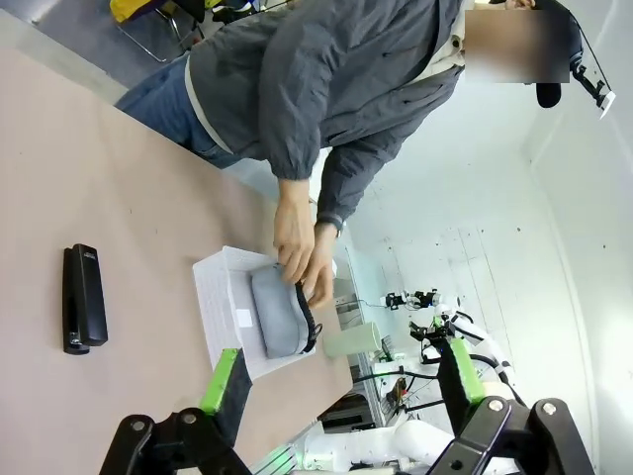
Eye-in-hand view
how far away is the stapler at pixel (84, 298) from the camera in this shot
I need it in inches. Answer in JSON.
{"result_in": 12.4}
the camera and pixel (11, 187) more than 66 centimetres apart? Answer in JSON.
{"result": false}
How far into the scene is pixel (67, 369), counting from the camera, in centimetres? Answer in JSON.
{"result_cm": 30.7}
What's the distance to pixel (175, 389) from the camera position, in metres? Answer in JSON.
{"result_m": 0.456}
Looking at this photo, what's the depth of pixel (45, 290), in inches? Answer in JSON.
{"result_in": 12.2}
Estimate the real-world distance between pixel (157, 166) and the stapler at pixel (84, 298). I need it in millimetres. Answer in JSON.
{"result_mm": 311}
